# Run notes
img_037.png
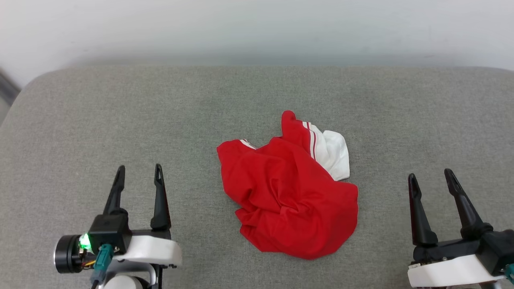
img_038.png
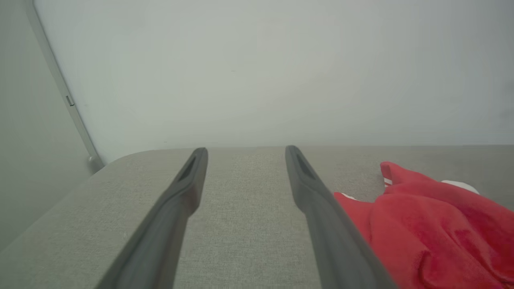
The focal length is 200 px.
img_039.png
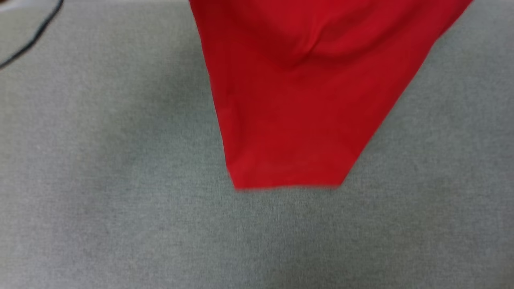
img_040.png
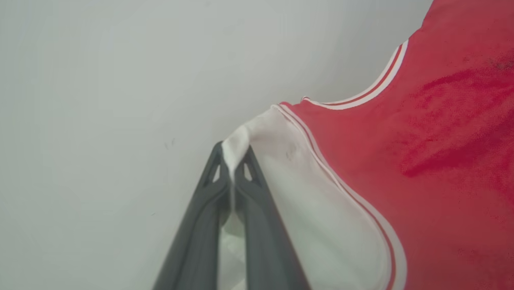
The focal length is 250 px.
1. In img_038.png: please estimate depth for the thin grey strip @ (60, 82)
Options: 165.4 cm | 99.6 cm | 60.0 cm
60.0 cm
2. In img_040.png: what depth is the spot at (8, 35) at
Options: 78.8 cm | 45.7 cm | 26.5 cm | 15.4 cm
26.5 cm
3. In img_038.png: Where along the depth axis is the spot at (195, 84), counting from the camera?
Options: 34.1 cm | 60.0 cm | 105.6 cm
60.0 cm
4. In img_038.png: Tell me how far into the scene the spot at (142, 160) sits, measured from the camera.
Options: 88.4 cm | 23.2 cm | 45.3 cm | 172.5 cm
45.3 cm
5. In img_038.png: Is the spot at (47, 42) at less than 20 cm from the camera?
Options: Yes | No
No
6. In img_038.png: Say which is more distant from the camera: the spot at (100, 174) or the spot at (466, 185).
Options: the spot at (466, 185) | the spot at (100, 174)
the spot at (100, 174)
